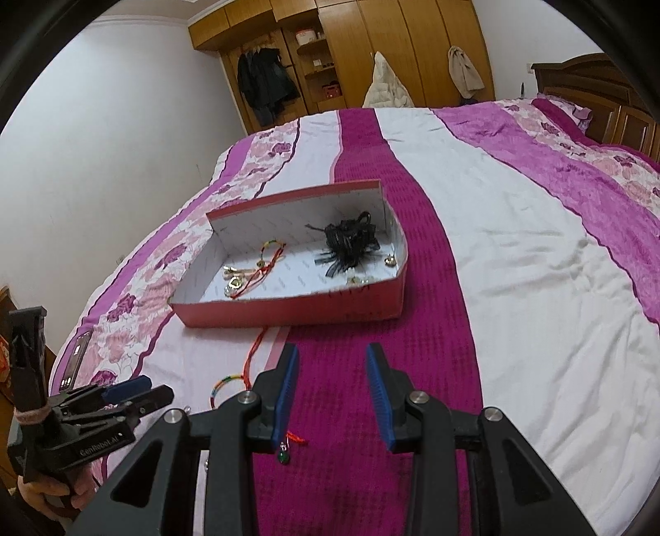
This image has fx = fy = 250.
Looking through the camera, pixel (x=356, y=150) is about 82 centimeters away.
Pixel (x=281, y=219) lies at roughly 36 centimeters from the camera.
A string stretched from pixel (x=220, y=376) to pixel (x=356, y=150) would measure 85 centimeters.
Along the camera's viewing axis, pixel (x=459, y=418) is 7 centimeters out.
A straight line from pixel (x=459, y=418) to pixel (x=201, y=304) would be 26 centimeters long.
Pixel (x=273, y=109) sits 244 centimeters from the camera.
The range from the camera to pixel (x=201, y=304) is 25 centimeters.
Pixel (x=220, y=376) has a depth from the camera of 23 centimeters.
